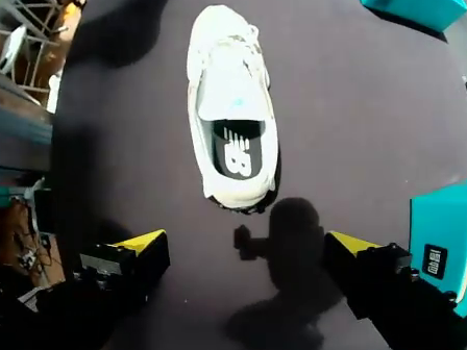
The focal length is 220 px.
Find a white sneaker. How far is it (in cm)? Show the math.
Pixel: (230, 113)
Edges: (189, 113), (270, 101)
Span in the image = √((270 − 189)² + (113 − 101)²) = 82 px
True span ≈ 8.5 cm
Depth = focal length × true span ÷ span in the image = 220 × 8.5 ÷ 82 = 22.8 cm
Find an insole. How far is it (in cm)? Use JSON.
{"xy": [236, 139], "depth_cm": 26.6}
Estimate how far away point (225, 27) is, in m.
0.240
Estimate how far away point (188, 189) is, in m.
0.293
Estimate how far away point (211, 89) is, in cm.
21.5
